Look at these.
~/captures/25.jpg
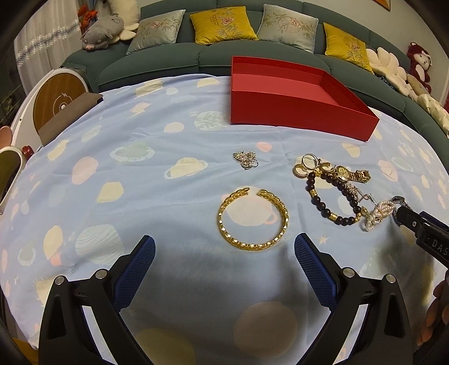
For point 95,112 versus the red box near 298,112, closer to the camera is the red box near 298,112.
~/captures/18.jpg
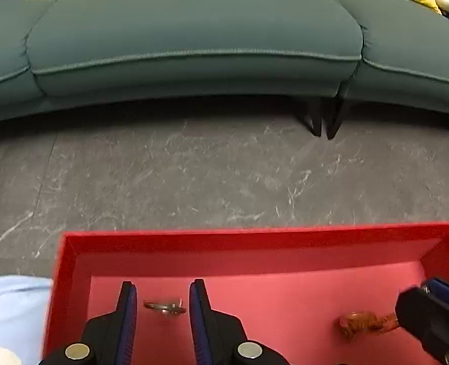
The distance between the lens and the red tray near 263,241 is 6 inches.
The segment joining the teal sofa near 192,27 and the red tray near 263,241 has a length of 19 inches.
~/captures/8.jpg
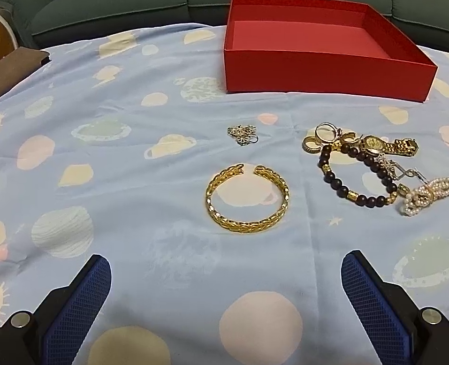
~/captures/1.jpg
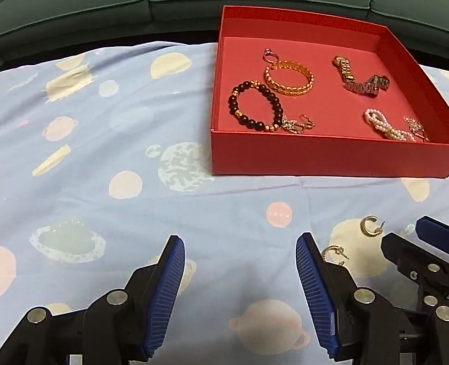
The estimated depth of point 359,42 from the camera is 13 inches.
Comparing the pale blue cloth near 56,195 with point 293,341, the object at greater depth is the pale blue cloth near 56,195.
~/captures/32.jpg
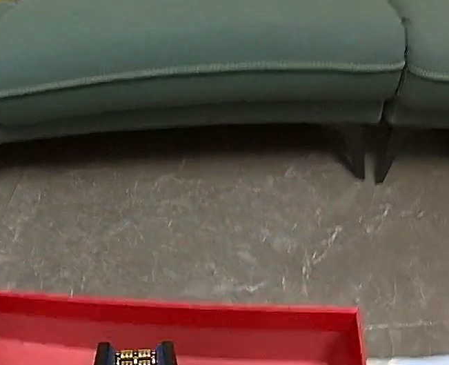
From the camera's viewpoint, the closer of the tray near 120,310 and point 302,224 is the tray near 120,310.
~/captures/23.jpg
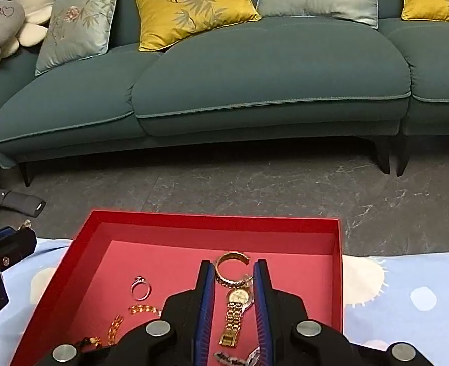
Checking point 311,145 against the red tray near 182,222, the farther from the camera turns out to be point 311,145.
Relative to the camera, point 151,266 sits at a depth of 11 inches.
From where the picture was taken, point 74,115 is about 32 inches away.
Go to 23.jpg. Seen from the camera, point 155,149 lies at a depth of 47 inches.
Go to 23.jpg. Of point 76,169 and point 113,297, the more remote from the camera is point 76,169.
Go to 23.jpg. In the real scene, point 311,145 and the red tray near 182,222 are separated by 32 inches, point to point.
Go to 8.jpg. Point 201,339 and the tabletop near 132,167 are 6 inches apart.
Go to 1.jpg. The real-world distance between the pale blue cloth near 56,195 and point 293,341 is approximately 8 inches.
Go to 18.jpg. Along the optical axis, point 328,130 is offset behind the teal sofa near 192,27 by 14 inches.
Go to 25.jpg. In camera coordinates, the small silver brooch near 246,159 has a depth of 7 inches.
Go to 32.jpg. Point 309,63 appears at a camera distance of 24 inches.
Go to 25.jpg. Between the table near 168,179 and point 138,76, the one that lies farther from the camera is point 138,76.
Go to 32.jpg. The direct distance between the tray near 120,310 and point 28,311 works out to 2 inches.
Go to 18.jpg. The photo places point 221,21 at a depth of 21 inches.
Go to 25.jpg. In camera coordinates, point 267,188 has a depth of 6 inches.
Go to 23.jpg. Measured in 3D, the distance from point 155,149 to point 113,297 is 38 inches.
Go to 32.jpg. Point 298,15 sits 23 inches from the camera.
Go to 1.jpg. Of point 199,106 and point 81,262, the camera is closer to point 81,262.
